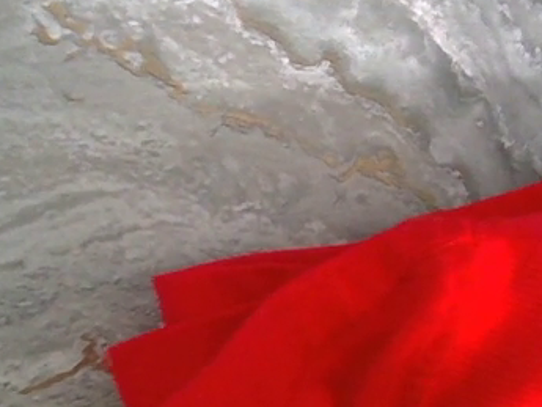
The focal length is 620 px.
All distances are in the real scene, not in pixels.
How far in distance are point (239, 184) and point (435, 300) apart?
0.04 meters

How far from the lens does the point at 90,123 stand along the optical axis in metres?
0.10

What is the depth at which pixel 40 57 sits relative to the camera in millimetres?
99

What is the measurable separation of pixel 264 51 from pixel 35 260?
0.05m

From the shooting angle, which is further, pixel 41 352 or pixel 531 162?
pixel 531 162

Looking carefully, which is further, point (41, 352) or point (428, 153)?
point (428, 153)

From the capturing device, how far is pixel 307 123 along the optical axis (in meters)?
0.12

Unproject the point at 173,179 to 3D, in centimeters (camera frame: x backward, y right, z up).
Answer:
(-10.5, -1.6, 0.4)

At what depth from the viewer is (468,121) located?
128 mm

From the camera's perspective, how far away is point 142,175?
10.3cm

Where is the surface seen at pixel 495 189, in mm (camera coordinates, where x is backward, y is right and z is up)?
(-129, 47, 3)

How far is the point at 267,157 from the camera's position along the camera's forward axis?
0.11 meters

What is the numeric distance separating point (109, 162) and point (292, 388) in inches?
1.90

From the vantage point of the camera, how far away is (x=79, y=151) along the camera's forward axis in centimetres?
10.0

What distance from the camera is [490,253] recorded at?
0.289 feet

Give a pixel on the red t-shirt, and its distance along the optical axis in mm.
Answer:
[475, 344], 87 mm

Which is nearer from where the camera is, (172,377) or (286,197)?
(172,377)

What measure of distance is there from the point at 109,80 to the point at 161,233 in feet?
0.09
